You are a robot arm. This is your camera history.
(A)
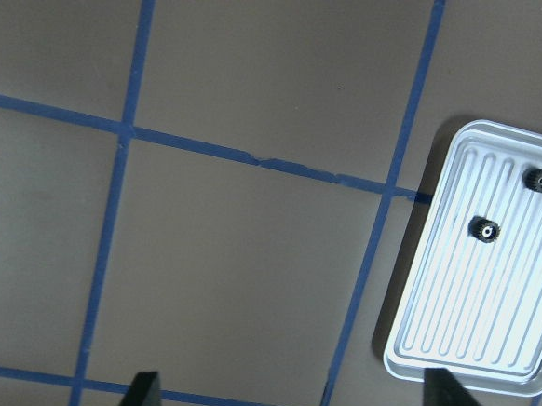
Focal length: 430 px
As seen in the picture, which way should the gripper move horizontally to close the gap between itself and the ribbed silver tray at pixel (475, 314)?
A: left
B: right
B

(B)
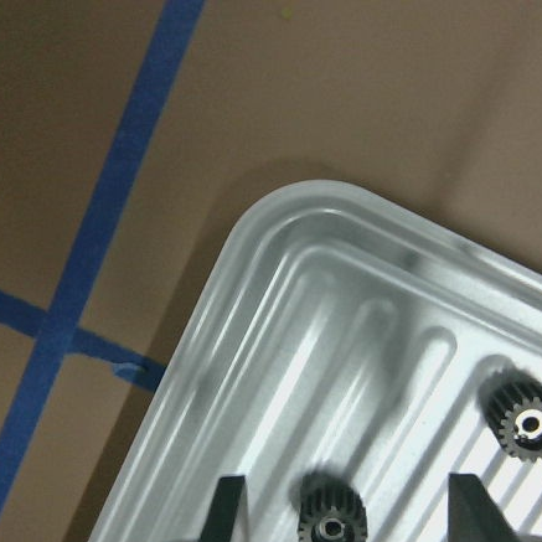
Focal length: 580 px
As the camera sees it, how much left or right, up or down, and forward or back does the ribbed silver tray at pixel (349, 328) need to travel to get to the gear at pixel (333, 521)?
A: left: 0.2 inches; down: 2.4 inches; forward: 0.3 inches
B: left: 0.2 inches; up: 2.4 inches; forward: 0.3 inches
A

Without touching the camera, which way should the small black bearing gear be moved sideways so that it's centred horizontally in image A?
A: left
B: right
A

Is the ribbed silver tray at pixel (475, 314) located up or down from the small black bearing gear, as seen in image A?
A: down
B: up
A

